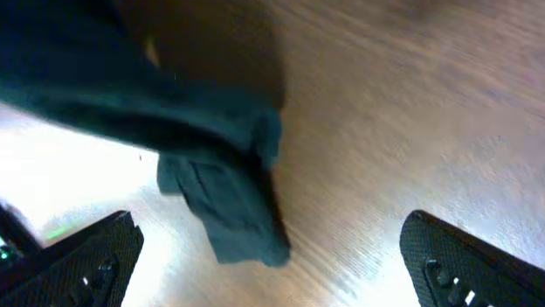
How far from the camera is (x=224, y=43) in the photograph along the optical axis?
217 millimetres

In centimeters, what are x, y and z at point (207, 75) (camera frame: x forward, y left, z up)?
(23.1, 5.3, 6.4)

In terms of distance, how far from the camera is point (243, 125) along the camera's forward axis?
212mm

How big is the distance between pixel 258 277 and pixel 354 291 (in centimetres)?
8.4

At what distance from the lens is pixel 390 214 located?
0.611ft

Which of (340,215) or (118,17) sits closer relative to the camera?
(340,215)

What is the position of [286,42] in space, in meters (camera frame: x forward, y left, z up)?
(0.194, -0.010, 0.076)

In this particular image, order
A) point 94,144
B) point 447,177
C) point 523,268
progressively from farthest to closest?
point 94,144 → point 447,177 → point 523,268

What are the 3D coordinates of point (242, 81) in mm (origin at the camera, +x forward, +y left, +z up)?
(217, 23, 55)

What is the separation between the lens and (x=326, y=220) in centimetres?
20.9

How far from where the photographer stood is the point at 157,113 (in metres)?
0.21

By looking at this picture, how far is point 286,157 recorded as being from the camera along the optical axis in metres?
0.21

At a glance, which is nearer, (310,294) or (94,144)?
(310,294)

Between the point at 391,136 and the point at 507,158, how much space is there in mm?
59

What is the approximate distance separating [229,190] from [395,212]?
0.13m

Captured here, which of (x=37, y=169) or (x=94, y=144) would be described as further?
(x=37, y=169)

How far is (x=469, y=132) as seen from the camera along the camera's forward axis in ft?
0.51

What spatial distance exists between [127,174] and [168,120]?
133 millimetres

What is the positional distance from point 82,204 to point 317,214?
0.33 meters

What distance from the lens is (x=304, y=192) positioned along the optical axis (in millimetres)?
213

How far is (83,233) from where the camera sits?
0.242 feet

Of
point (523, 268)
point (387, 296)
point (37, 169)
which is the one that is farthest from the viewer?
point (37, 169)

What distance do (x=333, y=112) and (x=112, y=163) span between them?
26.3 centimetres
